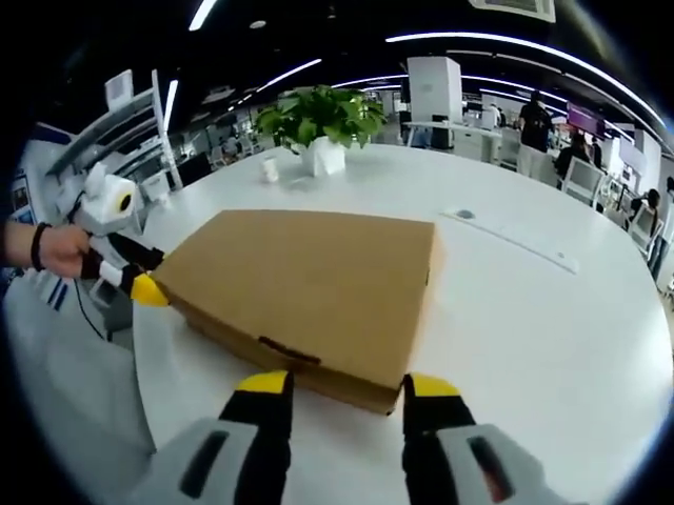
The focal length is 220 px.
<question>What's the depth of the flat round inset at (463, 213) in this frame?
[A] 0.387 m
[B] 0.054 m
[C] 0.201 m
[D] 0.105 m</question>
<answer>A</answer>
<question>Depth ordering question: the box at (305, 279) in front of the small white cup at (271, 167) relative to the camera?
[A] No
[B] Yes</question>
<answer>B</answer>
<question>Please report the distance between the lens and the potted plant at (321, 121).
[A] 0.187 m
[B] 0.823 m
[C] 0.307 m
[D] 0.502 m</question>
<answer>D</answer>
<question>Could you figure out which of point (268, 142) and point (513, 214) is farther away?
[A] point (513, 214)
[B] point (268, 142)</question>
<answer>B</answer>
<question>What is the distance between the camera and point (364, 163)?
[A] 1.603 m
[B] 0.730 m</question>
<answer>B</answer>
